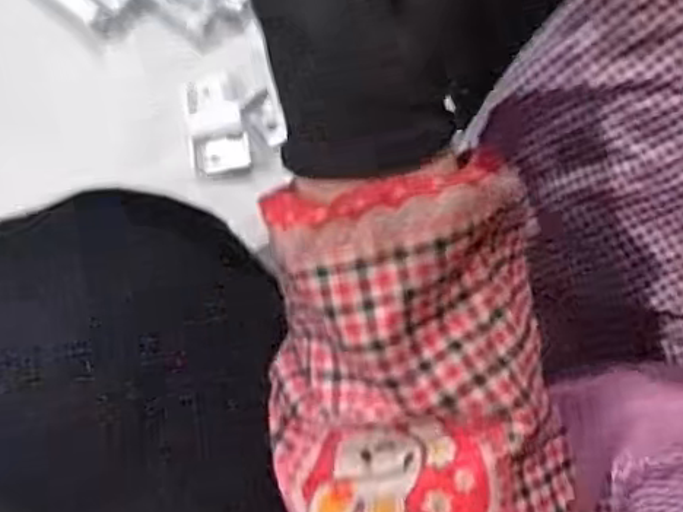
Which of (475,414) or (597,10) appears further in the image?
(597,10)

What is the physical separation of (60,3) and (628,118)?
0.55 metres

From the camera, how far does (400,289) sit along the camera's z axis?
0.879ft

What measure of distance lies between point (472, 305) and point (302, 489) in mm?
94

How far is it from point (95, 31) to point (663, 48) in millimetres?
543

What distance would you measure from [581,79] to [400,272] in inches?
5.93

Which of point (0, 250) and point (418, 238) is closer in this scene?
point (418, 238)

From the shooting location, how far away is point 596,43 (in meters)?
0.35

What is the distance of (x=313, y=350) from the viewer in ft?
0.97

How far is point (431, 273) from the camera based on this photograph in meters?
0.27

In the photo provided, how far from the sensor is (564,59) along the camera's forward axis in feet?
1.18

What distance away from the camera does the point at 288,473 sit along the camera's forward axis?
1.036 ft

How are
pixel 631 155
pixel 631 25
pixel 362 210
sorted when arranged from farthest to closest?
pixel 631 155
pixel 631 25
pixel 362 210

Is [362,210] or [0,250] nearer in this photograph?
[362,210]

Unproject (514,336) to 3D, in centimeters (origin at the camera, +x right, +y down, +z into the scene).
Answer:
(6.3, 2.9, 29.6)

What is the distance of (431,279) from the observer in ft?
0.89

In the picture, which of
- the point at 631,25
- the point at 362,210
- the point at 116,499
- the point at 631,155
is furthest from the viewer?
the point at 116,499

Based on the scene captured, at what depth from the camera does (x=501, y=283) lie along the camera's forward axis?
30.3cm

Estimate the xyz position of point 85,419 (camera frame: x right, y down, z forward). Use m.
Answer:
(-0.124, 0.079, 0.403)

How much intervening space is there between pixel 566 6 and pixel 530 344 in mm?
152

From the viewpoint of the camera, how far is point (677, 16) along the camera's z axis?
0.33m

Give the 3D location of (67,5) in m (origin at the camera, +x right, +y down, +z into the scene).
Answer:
(-0.246, -0.226, 0.724)

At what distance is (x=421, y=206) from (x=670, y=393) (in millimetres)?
186
